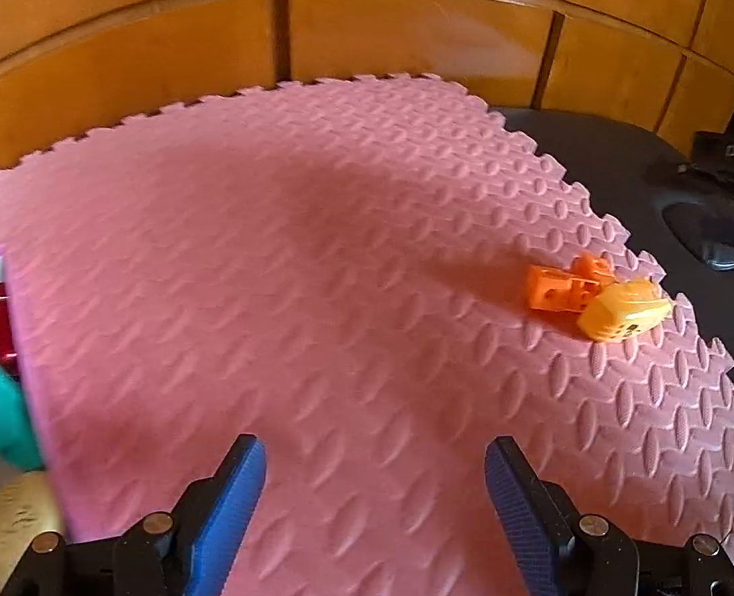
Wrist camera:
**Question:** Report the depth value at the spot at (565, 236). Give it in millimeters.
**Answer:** 282

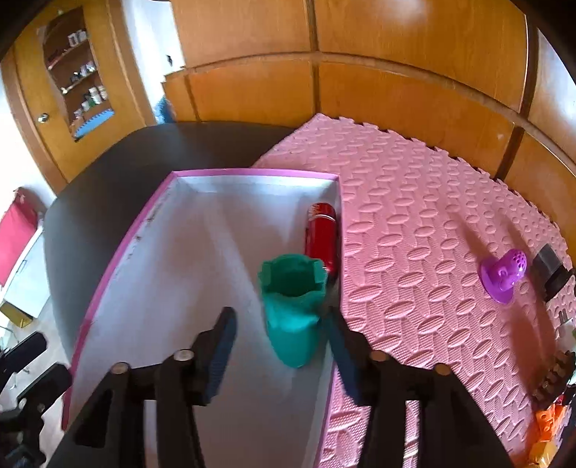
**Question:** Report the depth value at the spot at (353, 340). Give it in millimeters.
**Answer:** 79

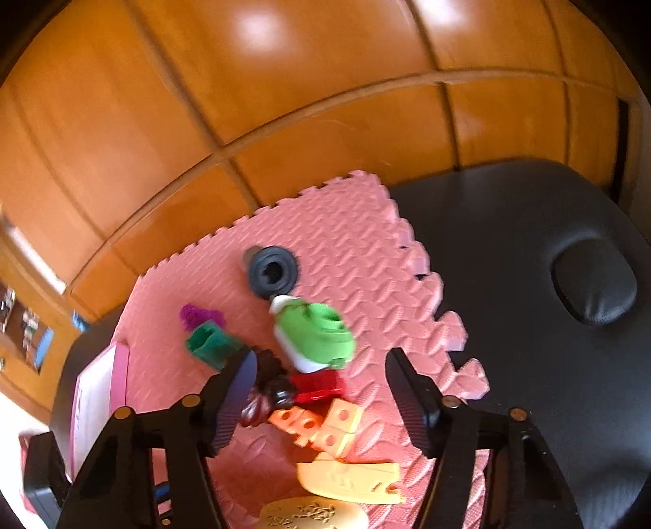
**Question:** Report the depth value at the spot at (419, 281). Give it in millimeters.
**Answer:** 223

